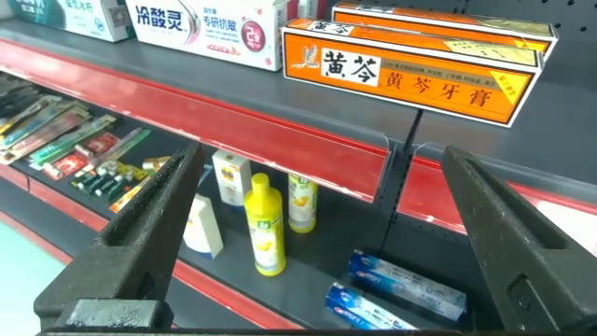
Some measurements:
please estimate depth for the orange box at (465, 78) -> Roughly 22.0 cm.
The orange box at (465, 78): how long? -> 18.9 cm or so.
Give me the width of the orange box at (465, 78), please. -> Around 5.2 cm across.
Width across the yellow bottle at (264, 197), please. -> It measures about 5.3 cm.
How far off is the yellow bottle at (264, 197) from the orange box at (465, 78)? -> Straight line: 31.1 cm.
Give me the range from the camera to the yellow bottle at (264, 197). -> Estimated at 45.9 cm.
